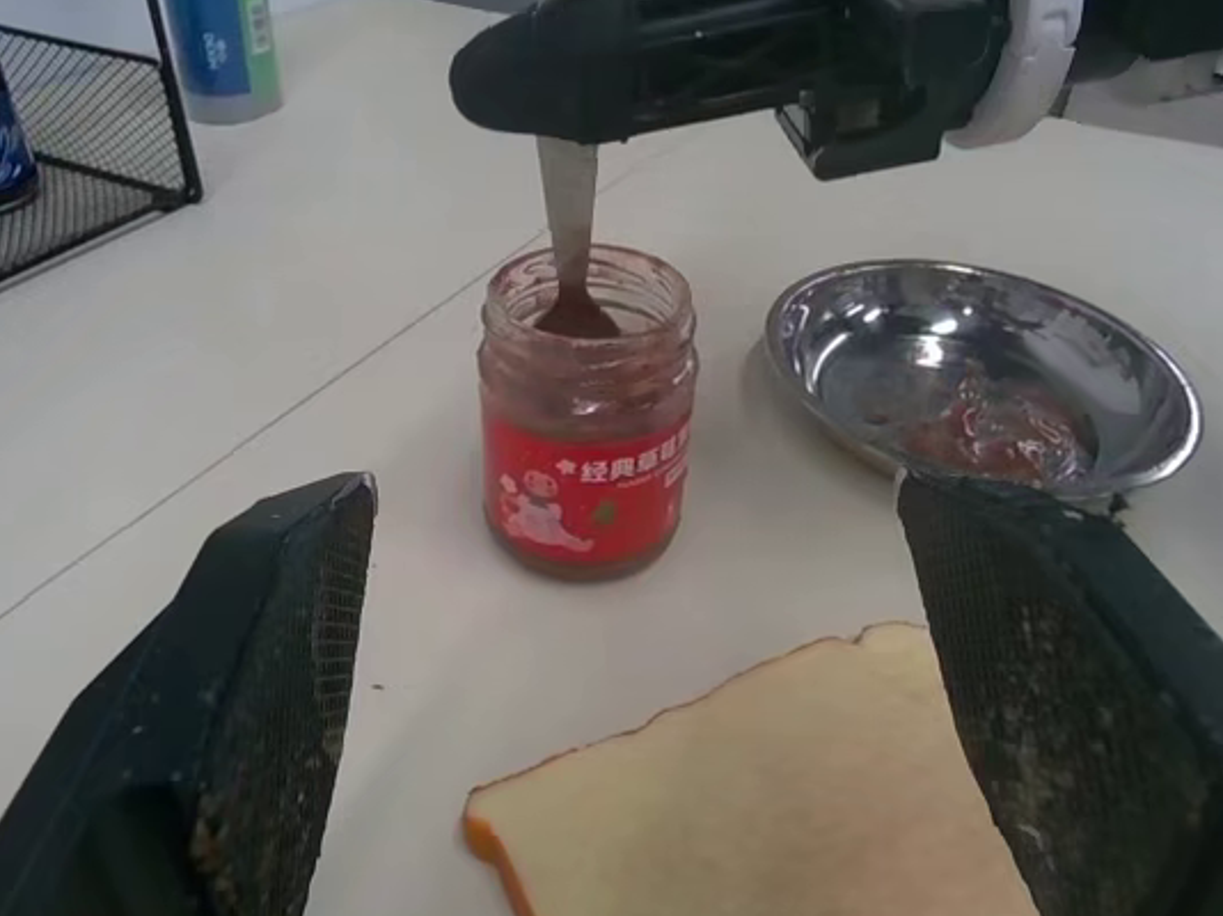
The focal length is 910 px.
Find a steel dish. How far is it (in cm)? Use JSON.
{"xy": [988, 360], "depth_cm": 33.5}
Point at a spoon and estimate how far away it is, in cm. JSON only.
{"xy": [564, 234], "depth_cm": 22.3}
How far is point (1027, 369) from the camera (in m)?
0.33
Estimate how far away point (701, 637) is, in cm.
23.8
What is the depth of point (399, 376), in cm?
32.9
